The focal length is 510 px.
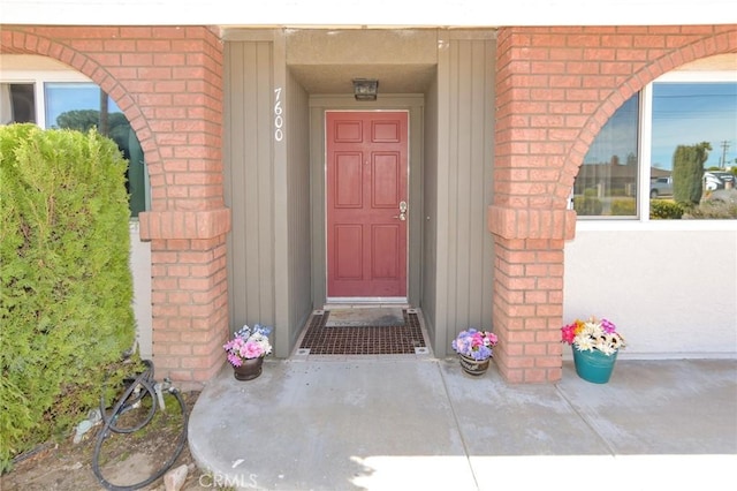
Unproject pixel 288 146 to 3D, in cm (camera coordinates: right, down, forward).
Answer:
(-62, -76, 392)

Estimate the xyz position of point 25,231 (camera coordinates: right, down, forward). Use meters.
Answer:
(-1.78, -0.07, 2.63)

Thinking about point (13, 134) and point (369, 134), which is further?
point (369, 134)

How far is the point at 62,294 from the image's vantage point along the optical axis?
2744 mm

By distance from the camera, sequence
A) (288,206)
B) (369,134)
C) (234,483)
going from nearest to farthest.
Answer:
(234,483), (288,206), (369,134)

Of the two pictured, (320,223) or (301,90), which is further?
(320,223)

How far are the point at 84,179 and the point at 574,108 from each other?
3044mm

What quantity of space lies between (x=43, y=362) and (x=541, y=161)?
10.4ft

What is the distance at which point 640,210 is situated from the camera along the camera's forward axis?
12.9 feet

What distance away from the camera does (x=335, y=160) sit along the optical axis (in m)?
5.40

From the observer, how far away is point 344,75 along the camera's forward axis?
4203 millimetres

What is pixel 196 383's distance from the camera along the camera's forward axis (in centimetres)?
348

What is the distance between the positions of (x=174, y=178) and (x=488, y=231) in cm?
228

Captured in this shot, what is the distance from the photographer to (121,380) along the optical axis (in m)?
3.06

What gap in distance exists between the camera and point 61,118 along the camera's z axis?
13.1ft

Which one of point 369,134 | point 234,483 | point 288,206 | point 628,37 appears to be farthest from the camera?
point 369,134

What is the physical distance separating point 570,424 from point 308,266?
297 cm

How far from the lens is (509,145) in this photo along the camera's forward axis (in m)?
3.39

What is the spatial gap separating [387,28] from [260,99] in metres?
1.07

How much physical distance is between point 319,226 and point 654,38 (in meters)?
3.39

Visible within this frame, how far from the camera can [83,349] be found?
9.21ft

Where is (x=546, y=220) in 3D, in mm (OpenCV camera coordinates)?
(1165, -162, 3318)

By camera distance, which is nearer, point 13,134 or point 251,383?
point 13,134
